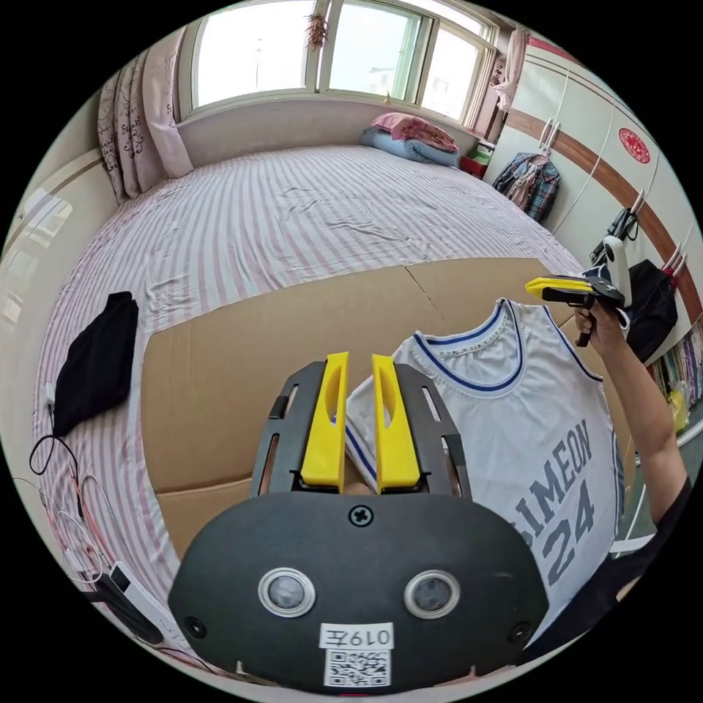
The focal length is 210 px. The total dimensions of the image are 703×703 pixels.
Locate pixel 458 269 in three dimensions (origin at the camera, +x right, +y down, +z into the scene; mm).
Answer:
(207, -172, 355)

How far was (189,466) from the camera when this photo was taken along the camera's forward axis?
0.554ft

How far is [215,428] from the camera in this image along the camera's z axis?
193 mm

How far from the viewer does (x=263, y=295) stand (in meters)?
0.279

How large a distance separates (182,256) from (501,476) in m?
0.688

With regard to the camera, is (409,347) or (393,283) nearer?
(409,347)

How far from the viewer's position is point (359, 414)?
0.681 feet

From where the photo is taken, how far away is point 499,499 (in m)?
0.177

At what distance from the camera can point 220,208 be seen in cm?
43.2

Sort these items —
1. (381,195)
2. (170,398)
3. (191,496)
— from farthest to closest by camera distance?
(381,195), (170,398), (191,496)

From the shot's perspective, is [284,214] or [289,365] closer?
[289,365]

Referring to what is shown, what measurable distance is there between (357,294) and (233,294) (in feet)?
0.663

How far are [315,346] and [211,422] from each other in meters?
0.155

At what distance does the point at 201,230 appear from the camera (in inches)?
14.82

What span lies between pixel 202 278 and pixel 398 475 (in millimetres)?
426

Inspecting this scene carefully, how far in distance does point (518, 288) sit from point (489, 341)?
0.229m

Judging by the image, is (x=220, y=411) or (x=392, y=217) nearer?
(x=220, y=411)

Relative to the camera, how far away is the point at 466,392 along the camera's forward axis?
0.237 m

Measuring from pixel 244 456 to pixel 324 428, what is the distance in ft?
0.551

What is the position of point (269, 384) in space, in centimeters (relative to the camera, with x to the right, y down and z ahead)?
(-9.7, 3.1, 22.2)

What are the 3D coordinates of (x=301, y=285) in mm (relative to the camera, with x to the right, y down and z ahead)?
(-79, -108, 292)

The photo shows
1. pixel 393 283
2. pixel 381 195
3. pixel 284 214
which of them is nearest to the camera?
pixel 393 283

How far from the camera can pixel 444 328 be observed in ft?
0.923
